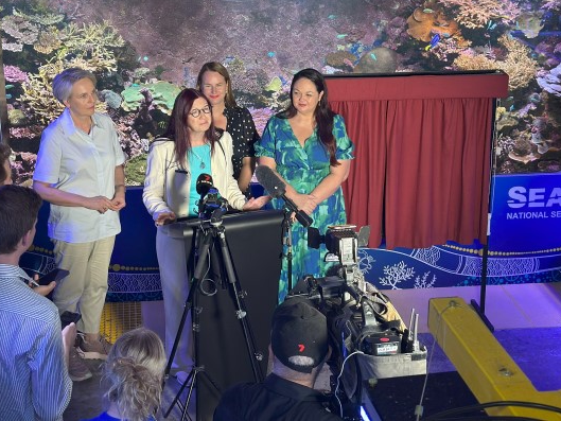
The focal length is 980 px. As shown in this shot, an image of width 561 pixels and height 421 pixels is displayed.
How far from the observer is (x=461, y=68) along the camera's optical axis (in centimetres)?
641

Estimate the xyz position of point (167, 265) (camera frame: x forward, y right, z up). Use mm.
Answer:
(4802, -557, -271)

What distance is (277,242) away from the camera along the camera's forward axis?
4630mm

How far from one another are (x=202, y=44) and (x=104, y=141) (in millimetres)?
1273

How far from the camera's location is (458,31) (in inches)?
250

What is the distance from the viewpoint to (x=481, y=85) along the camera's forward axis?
6.04 metres

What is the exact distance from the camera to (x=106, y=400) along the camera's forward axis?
9.61 feet

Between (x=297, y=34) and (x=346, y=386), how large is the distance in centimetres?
432

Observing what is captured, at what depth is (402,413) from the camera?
1.75 metres

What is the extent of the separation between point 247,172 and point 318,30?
130cm

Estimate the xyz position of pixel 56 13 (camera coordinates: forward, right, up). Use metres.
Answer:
(5.97, -1.36, 1.20)

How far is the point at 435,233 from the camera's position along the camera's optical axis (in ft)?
21.1

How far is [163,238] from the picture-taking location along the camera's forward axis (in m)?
4.83

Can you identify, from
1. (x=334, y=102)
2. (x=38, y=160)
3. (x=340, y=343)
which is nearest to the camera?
(x=340, y=343)

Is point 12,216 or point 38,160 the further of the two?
point 38,160

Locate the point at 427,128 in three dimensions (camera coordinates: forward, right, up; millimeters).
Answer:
(6221, 941, 521)

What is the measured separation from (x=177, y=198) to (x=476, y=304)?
2.43 m

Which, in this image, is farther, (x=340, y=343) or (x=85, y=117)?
(x=85, y=117)

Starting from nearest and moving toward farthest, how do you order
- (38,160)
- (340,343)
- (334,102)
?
(340,343) < (38,160) < (334,102)

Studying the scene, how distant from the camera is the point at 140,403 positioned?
2893mm

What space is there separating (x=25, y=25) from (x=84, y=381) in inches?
87.6

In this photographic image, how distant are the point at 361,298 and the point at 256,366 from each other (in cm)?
191

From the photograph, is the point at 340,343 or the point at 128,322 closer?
the point at 340,343
